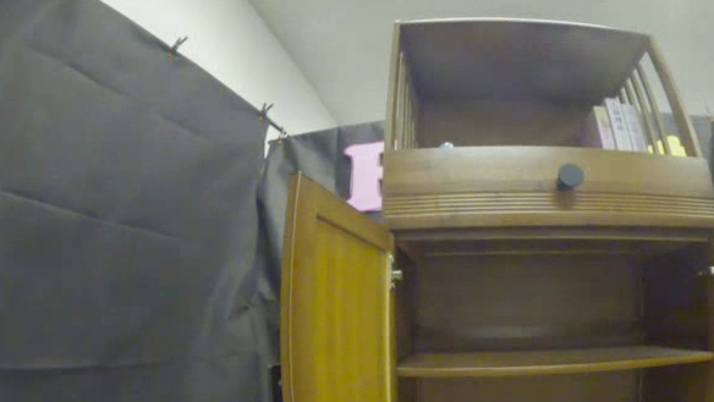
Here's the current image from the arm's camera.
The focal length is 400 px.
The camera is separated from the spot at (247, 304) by 55.3 inches.
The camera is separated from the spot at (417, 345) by 30.4 inches.
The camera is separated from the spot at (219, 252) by 53.0 inches.
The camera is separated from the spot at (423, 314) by 31.2 inches.
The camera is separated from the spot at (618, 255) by 28.2 inches.
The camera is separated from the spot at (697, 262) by 19.7 inches.
